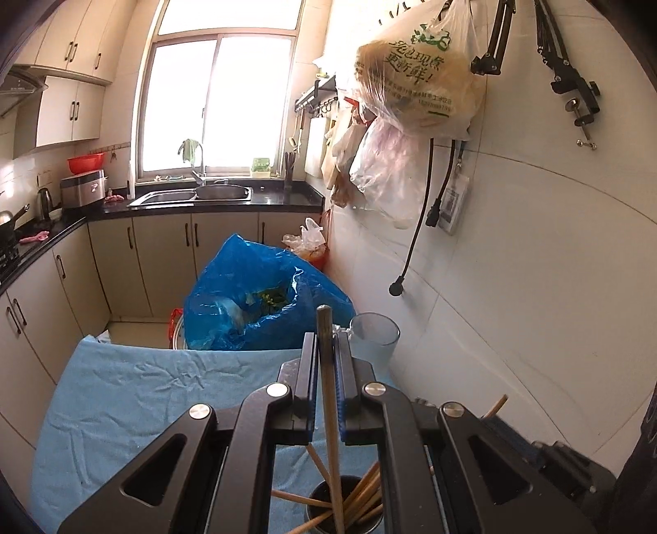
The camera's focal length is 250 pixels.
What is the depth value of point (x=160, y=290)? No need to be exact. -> 1.30 meters
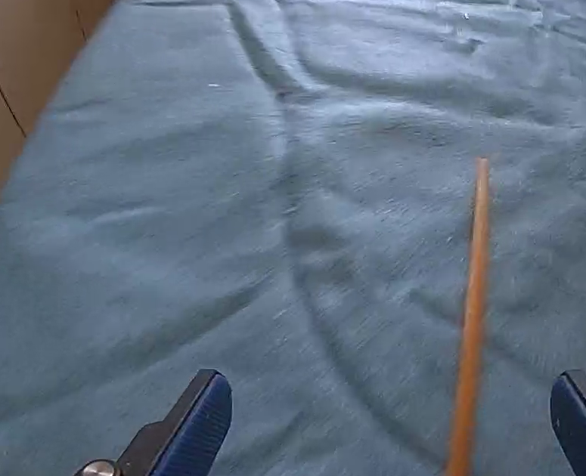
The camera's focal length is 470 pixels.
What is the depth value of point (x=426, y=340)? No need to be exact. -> 0.16 meters
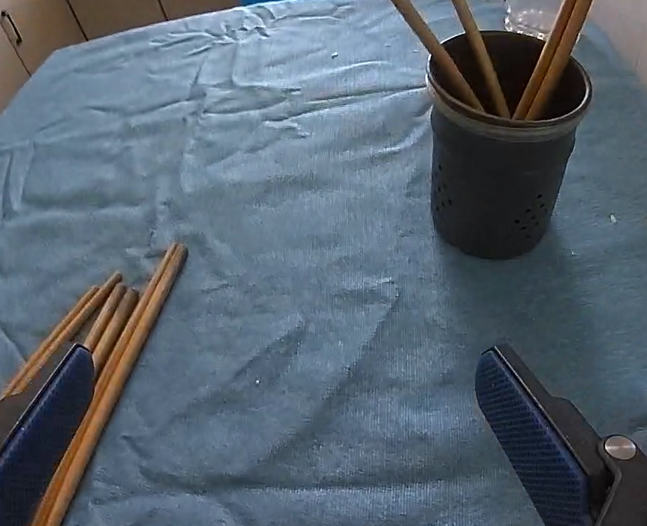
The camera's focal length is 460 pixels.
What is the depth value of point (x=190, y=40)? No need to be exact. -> 0.46 meters
